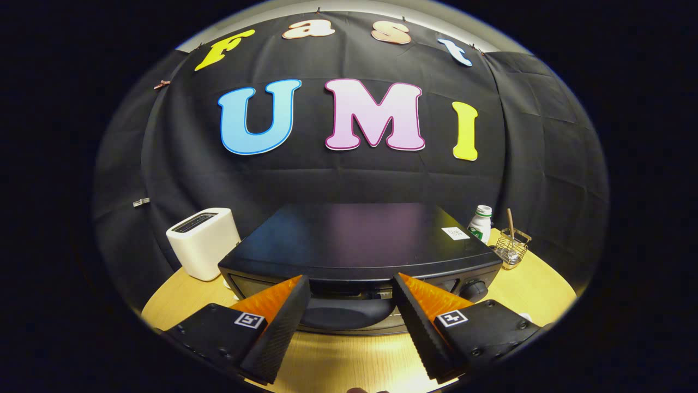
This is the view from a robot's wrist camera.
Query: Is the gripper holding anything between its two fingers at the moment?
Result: No, the fingers are apart and don't appear to be gripping anything.
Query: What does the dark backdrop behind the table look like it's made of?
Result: It looks like black fabric, hung up with visible folds and creases.
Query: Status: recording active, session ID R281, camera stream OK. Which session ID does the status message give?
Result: Session ID R281
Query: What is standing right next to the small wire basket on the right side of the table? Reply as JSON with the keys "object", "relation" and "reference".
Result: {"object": "white bottle", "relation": "next to", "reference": "wire basket"}
Query: Of the two, the spot near column 473, row 288 and the white pop-up toaster near column 203, row 241, which is closest to the camera?
Result: the spot near column 473, row 288
